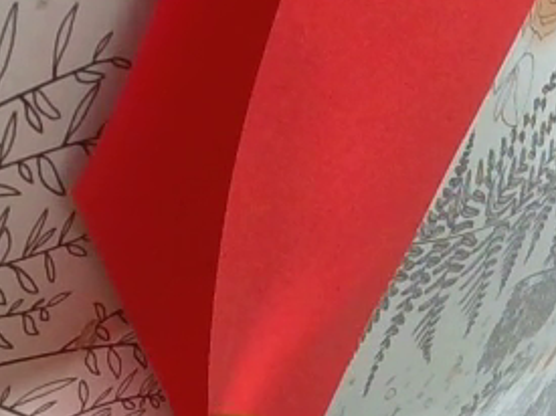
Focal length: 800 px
Operator: Please tell me the depth of pixel column 318, row 31 as seen from the camera. Answer in centimeters. Format: JSON
Robot: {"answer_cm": 10.0}
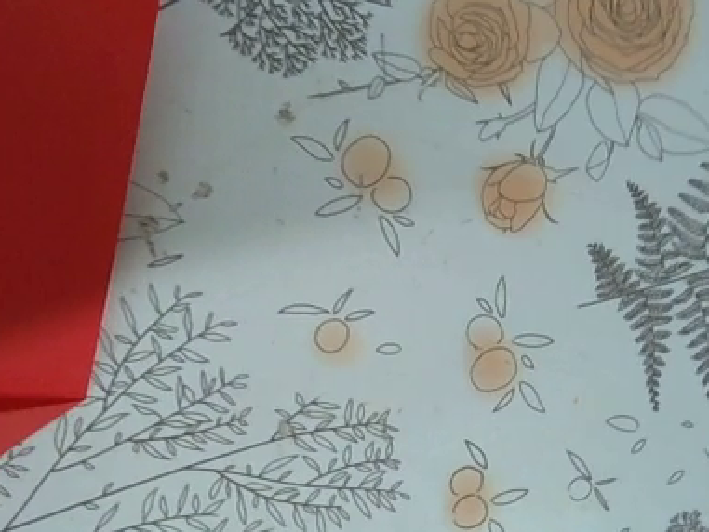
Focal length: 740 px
Operator: Please tell me the depth of pixel column 248, row 123 as seen from the camera. Answer in centimeters. Format: JSON
Robot: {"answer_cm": 16.9}
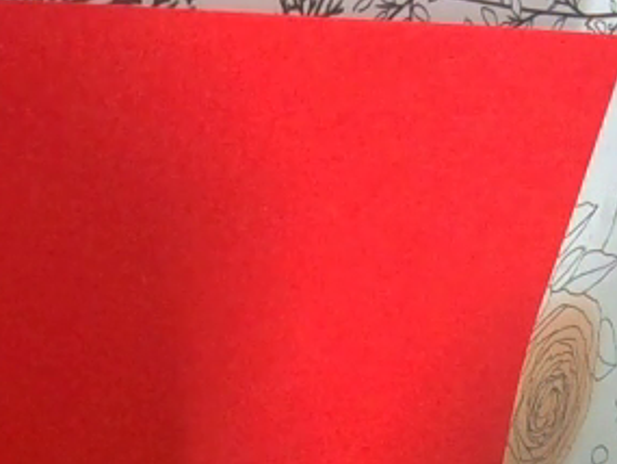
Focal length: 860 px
Operator: Please tell me the depth of pixel column 397, row 441 as seen from the camera. Answer in centimeters. Format: JSON
Robot: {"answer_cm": 12.0}
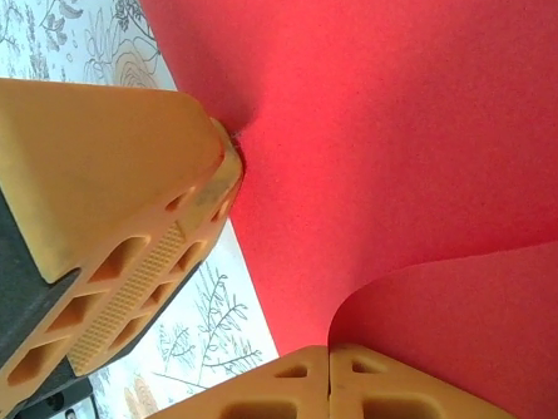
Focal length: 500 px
Operator: Please tell me the depth of pixel column 240, row 31 as seen from the camera. Answer in centimeters. Format: JSON
Robot: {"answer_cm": 9.8}
